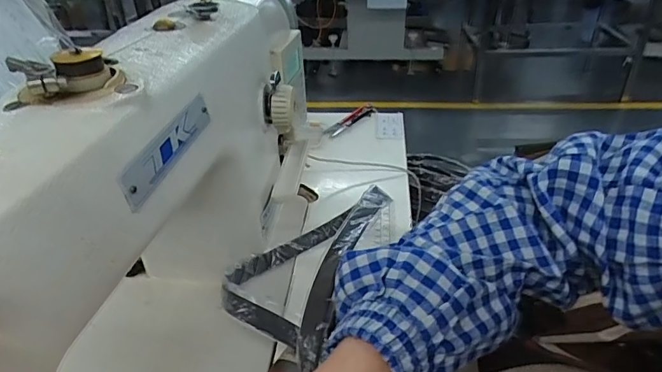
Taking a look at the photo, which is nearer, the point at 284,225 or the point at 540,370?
the point at 540,370

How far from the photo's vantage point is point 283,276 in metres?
0.432

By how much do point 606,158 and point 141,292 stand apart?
1.264 ft

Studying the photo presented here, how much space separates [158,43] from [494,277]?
0.282 metres

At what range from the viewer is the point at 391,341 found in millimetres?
210

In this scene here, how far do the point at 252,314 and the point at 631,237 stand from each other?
0.237 m

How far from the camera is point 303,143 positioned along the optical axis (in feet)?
1.660

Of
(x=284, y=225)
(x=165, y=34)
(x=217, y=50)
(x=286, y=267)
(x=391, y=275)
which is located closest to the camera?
(x=391, y=275)

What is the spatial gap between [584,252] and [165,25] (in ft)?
1.065

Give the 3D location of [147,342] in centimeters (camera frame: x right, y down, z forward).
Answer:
(-14.9, 12.7, 37.7)

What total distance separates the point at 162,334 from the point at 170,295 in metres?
0.044

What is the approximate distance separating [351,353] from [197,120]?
17.3 centimetres

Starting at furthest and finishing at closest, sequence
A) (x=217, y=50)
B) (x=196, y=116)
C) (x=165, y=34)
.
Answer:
(x=217, y=50)
(x=165, y=34)
(x=196, y=116)

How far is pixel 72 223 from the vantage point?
7.47 inches

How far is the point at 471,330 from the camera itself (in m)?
0.233

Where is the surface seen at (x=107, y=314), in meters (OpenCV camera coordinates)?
(-0.191, 0.110, 0.397)

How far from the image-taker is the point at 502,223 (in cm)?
26.3

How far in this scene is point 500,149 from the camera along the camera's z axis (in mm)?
2223

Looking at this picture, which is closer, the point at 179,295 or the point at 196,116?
the point at 196,116

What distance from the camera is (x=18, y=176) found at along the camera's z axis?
0.178 metres

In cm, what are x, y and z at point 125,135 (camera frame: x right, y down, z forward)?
(-10.1, -2.5, 22.9)

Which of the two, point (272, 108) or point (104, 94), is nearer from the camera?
point (104, 94)

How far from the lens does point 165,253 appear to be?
1.431 feet
